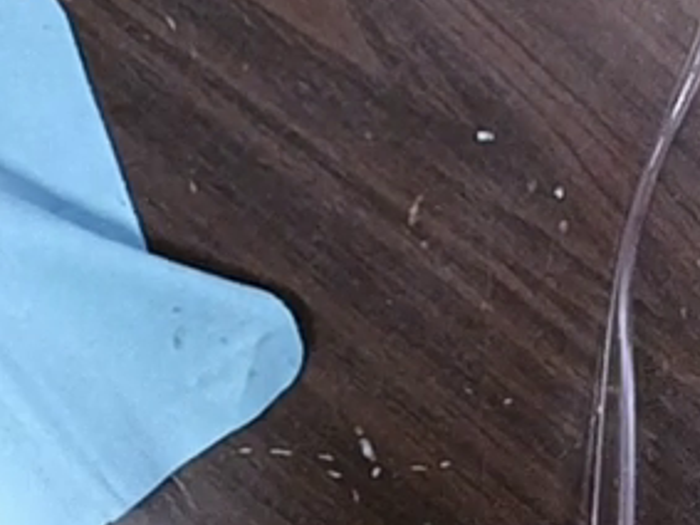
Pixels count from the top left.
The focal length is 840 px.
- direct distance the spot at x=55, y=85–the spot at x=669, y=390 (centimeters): 15.9
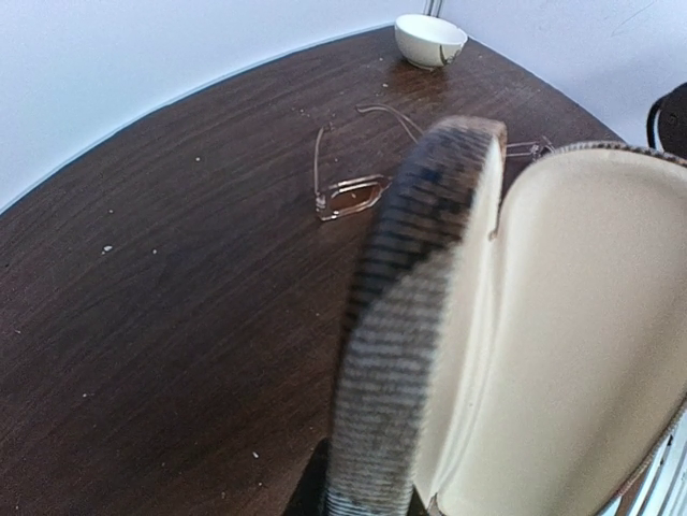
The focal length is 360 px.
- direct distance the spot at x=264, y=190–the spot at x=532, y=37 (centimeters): 65.2
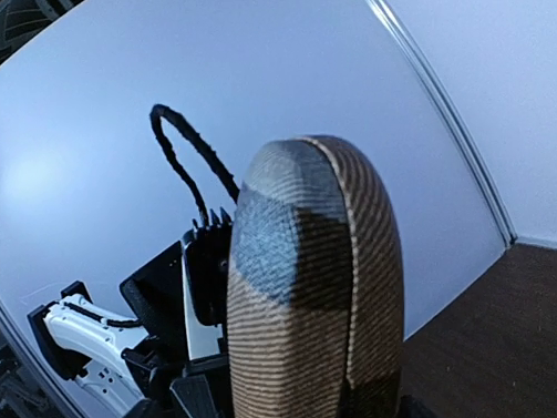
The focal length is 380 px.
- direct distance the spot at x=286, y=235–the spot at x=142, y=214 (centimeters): 63.7
